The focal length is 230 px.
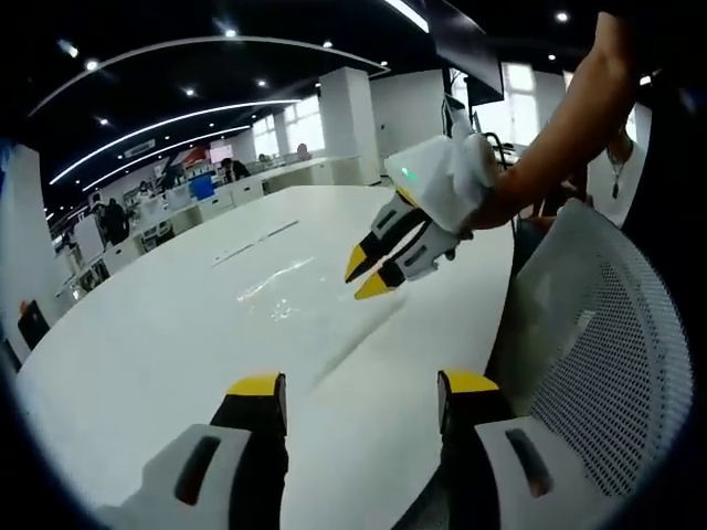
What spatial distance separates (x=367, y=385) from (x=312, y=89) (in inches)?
252.27

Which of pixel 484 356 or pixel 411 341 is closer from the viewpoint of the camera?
pixel 484 356

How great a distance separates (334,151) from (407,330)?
196.36 inches

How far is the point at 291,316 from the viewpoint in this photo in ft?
1.080

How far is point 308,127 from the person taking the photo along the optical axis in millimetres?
5133

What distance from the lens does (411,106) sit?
4.099m

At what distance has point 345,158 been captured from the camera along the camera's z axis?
154.94 inches

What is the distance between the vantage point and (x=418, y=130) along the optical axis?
4.292m

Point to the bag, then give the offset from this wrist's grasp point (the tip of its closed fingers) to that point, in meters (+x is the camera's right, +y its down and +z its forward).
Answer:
(276, 298), offset (-0.137, 0.003, 0.247)

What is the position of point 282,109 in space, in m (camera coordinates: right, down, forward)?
(-2.174, -4.359, 5.190)

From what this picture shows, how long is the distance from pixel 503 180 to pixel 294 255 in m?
0.430

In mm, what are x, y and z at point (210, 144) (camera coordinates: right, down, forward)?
(-4304, -3520, 5028)

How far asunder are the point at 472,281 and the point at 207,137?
738.5cm

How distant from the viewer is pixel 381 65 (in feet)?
11.771

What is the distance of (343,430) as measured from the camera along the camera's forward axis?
17.7 centimetres

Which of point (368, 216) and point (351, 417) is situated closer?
point (351, 417)

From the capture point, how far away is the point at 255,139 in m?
5.766

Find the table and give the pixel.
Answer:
(155, 331)

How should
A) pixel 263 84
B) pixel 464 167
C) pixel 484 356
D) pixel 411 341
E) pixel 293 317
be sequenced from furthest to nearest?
pixel 263 84 > pixel 293 317 > pixel 411 341 > pixel 484 356 > pixel 464 167
